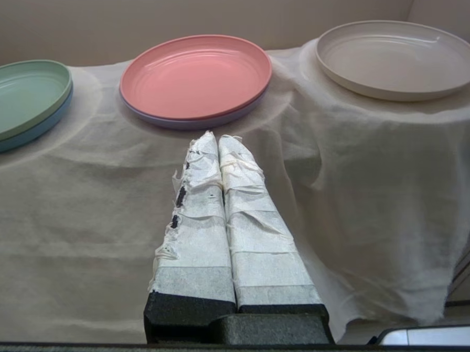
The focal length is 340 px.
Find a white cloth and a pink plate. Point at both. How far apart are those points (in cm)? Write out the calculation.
White cloth: pixel (28, 225), depth ≈ 37.2 cm
Pink plate: pixel (201, 75), depth ≈ 48.1 cm
Offset in the image plane ≈ 27.4 cm
Depth offset = 48.1 - 37.2 = 10.9 cm
Total distance = sqrt(offset in the image plane^2 + depth offset^2) = sqrt(27.4^2 + 10.9^2) = 29.5 cm
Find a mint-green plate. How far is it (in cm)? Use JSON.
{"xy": [10, 97], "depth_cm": 49.1}
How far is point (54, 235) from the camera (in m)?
0.37
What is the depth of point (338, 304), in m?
0.48
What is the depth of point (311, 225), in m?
0.42
